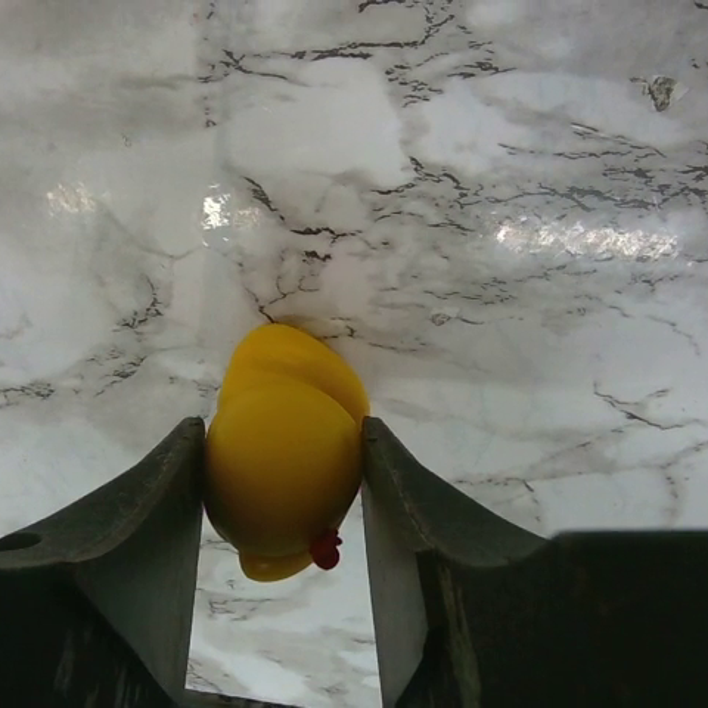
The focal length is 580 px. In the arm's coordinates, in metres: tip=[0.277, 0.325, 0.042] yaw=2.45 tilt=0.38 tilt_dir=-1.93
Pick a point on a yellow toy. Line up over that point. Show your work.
Yellow toy: pixel (283, 438)
Going straight down, the gripper lands at: (285, 433)
Offset right in the image ≈ 0.003 m
Offset up in the image ≈ 0.012 m
Image right, in the arm's axes = (cos(yaw), sin(yaw)) = (cos(2.45), sin(2.45)) = (-0.770, 0.638)
Image up, in the arm's axes = (-sin(yaw), cos(yaw)) = (-0.638, -0.770)
Move = offset right × image right + offset up × image up = 0.003 × (-0.770, 0.638) + 0.012 × (-0.638, -0.770) = (-0.010, -0.007) m
Target = tip + move = (0.277, 0.325) + (-0.010, -0.007) = (0.267, 0.318) m
Length of the move = √((-0.010)² + (-0.007)²) = 0.012 m
Lined up already (within 0.02 m)? 0.012 < 0.02, so yes
